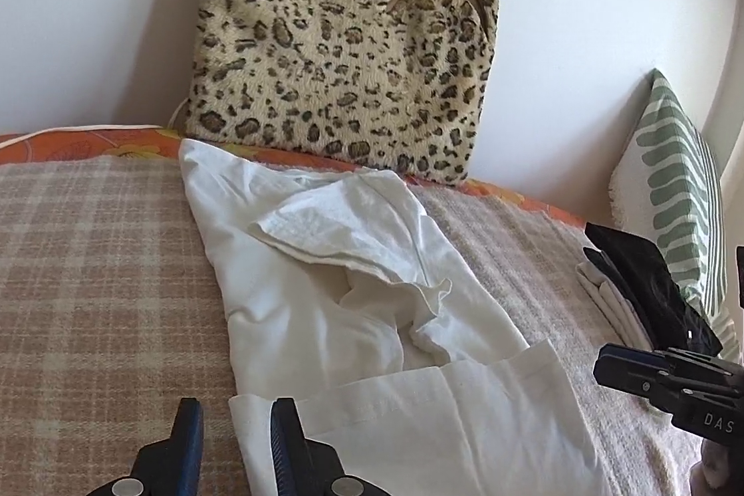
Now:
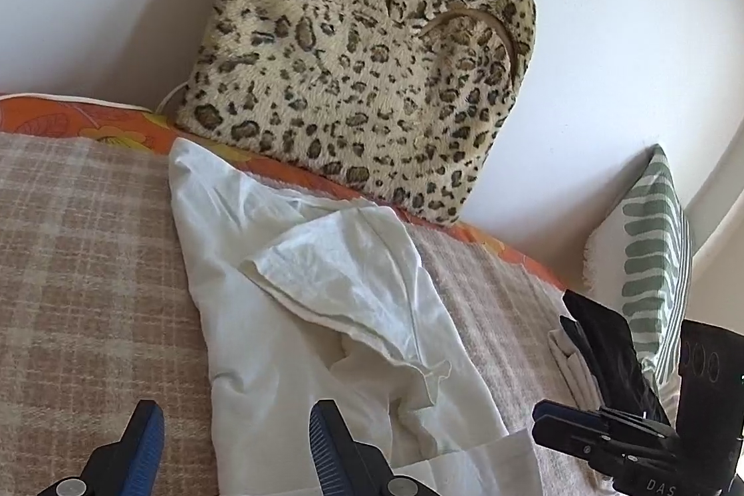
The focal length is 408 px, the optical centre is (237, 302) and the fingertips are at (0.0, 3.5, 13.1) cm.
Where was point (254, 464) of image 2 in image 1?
[270, 378]
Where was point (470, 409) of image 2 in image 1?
[487, 330]
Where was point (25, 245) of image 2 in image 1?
[64, 240]
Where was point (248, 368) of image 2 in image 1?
[259, 304]
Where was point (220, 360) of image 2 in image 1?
[233, 299]
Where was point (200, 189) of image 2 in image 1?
[208, 177]
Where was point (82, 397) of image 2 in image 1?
[118, 342]
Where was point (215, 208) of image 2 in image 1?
[222, 189]
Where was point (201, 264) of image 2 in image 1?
[212, 231]
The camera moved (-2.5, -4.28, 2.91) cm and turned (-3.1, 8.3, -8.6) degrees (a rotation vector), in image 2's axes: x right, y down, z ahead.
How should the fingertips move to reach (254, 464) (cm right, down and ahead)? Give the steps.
In image 1: (270, 378)
Lens distortion: small
With the camera's turn undone = (270, 378) rotated by (3.1, -8.3, 8.6) degrees = (201, 355)
Parallax in y = 355 − 464 = -109 px
Pixels from centre = 355 − 302 = 53 px
Depth = (focal length × move down − pixels from centre × move ahead) / parallax = (408 × (-4.28) − 53 × 2.91) / (-109) = (-1746.24 − 154.23) / (-109) = -1900.47 / (-109) = 17.4 cm
Right of the camera ≈ 0.8 cm
Down from the camera ≈ 7.3 cm
From the fingertips = (right, down, depth) − fingertips = (0.8, 7.3, 17.4) − (0.0, 3.5, 13.1) = (0.8, 3.8, 4.3) cm
Between the fingers? no
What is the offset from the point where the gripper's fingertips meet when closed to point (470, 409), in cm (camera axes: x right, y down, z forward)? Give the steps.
In image 1: (487, 330)
Lens distortion: too large to triangulate
Estimated depth ≈ 23.2 cm
Right of the camera ≈ 15.5 cm
Down from the camera ≈ 7.1 cm
From the fingertips = (right, down, depth) − fingertips = (15.5, 7.1, 23.2) − (0.0, 3.5, 13.1) = (15.5, 3.6, 10.1) cm
Between the fingers? no
